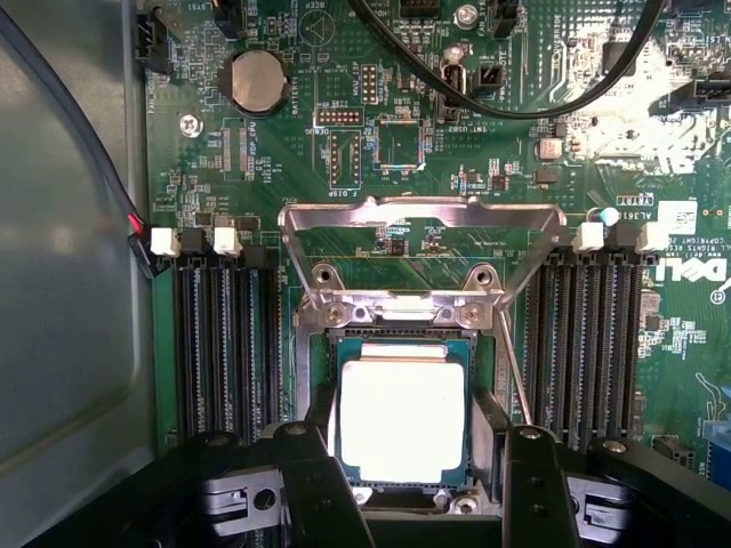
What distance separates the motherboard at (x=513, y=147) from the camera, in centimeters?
15.6 cm
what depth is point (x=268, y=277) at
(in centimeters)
15.9 cm
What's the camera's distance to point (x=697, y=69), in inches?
6.0 in
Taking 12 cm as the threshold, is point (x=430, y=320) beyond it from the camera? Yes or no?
Yes
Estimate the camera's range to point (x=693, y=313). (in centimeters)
15.9 cm
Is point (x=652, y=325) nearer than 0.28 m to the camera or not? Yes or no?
Yes
